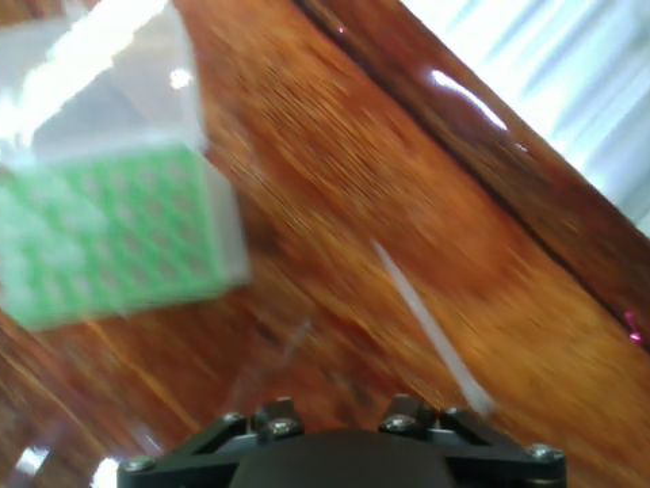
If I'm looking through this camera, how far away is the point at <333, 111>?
Approx. 49.9 centimetres.
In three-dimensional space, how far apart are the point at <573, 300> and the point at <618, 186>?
Approx. 10.0 centimetres.
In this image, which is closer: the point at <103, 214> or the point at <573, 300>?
The point at <103, 214>.
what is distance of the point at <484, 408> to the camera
Approx. 48.3 centimetres.
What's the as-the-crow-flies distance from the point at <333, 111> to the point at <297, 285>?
Approx. 14.4 centimetres.
